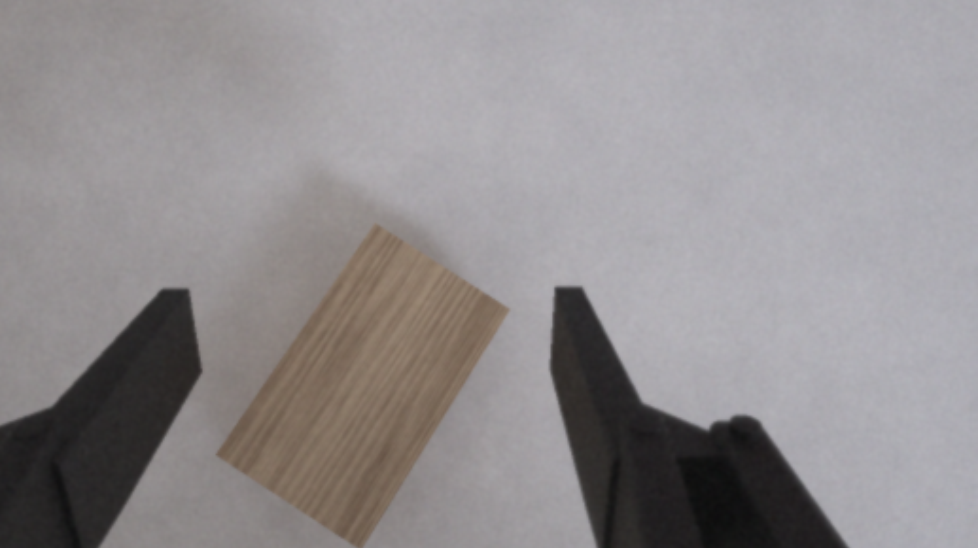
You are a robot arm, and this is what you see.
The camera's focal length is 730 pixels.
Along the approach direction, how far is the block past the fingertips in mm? approx. 49 mm
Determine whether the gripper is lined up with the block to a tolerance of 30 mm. no
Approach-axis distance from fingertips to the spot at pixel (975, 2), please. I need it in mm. approx. 184 mm
